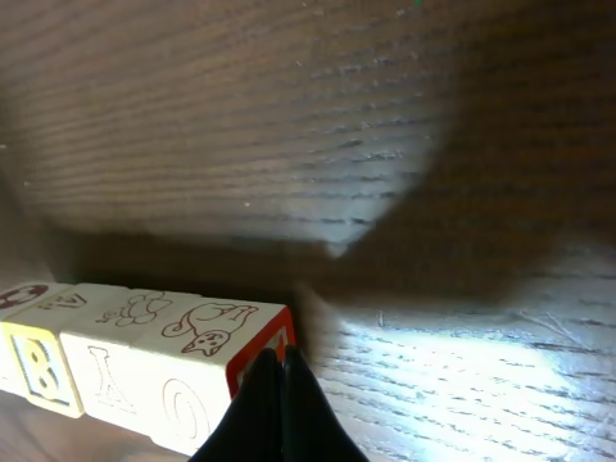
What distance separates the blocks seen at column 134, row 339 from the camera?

roughly 4.1 in

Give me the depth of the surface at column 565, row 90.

roughly 2.8 in

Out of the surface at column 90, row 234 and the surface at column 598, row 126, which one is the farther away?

the surface at column 90, row 234

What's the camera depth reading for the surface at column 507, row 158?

roughly 3.1 in

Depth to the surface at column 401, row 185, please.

roughly 3.5 in

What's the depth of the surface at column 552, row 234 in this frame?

roughly 3.2 in

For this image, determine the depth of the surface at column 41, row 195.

roughly 5.9 in

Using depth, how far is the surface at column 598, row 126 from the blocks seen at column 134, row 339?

roughly 4.3 in

